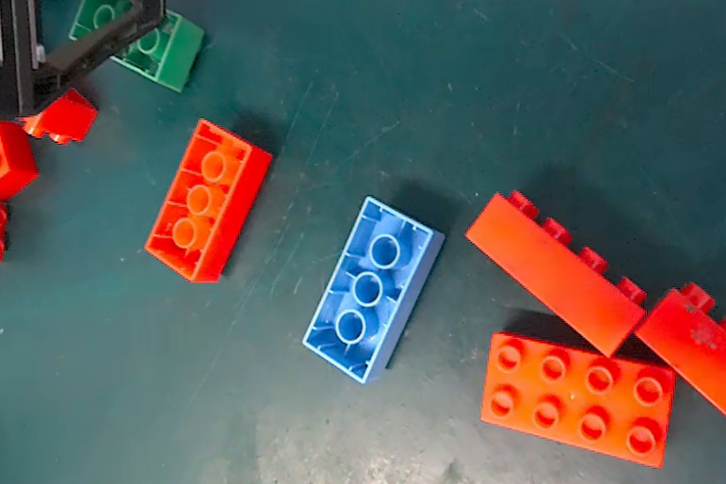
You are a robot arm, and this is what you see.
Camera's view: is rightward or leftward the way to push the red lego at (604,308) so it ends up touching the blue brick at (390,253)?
leftward
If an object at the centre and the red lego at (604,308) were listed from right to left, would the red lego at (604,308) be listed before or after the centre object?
before
